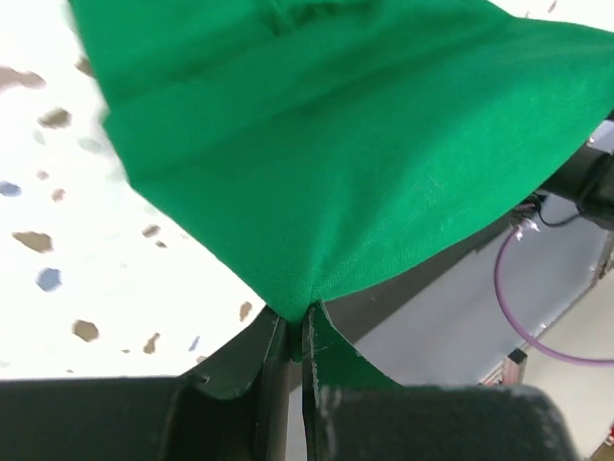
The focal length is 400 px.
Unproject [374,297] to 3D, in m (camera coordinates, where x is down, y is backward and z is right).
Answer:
(0.070, -0.408, 0.070)

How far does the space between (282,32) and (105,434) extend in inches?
8.92

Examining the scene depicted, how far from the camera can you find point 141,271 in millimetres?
256

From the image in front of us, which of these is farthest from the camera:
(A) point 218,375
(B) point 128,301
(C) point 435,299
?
(C) point 435,299

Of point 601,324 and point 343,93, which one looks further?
point 601,324

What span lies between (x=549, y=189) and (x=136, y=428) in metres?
0.515

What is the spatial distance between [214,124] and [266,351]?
0.486 ft

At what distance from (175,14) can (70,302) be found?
175 millimetres

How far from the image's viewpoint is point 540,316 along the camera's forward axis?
0.772 m

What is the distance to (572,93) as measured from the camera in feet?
0.557

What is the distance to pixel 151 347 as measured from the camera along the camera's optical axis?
0.288 metres

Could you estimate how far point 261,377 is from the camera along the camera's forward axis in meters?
0.072

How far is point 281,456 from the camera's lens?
0.072 metres

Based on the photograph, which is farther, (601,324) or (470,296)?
(601,324)

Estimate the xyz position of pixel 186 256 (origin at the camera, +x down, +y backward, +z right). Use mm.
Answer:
(17, -268, -81)

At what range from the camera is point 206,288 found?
291mm

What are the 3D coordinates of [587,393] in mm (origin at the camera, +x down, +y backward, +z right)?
(832, -1935, 1430)

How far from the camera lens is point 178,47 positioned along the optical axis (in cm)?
20.0

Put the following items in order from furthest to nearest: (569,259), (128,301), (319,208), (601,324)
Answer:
(601,324) → (569,259) → (128,301) → (319,208)

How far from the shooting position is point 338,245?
5.38 inches

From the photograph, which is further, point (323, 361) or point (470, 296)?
point (470, 296)

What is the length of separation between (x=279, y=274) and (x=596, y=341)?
240.6cm

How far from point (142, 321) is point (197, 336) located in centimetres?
4.7
